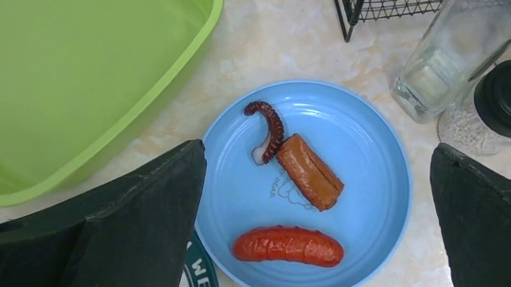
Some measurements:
If a detector's box for the sausage located at (297, 244) landed squarely on the black-lidded jar located at (509, 107), is the box displaced to the left or right of where it belongs?
Right
Which direction in the camera image, left or right, would you advise sending the gripper so it ends up farther from the black-lidded jar located at (509, 107)?
Left
Sliding a ruler held flat across the picture from its bottom edge upward, which of the sausage located at (297, 244) or the black-lidded jar located at (509, 107) does the ruler reach first?
The sausage
Sliding a ruler held flat across the picture from its top edge downward, which of the sausage located at (297, 244) or the black-lidded jar located at (509, 107) does the ruler reach first?
The black-lidded jar
